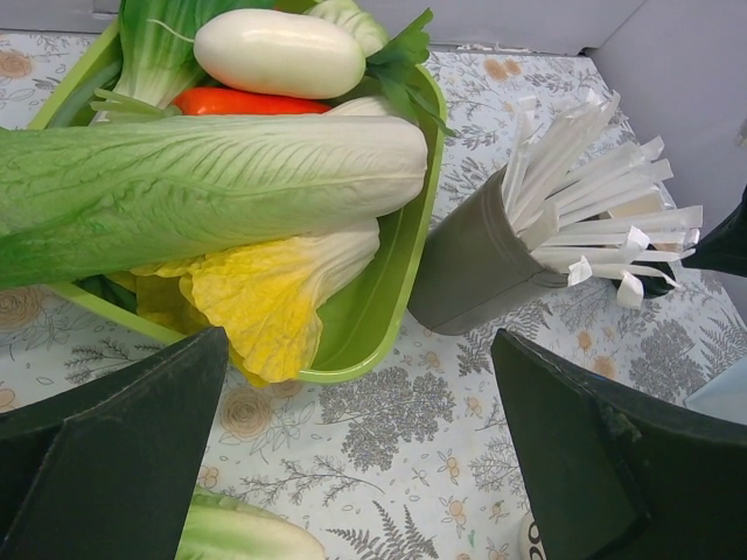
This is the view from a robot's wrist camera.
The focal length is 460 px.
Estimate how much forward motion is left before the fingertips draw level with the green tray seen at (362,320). 14.4 cm
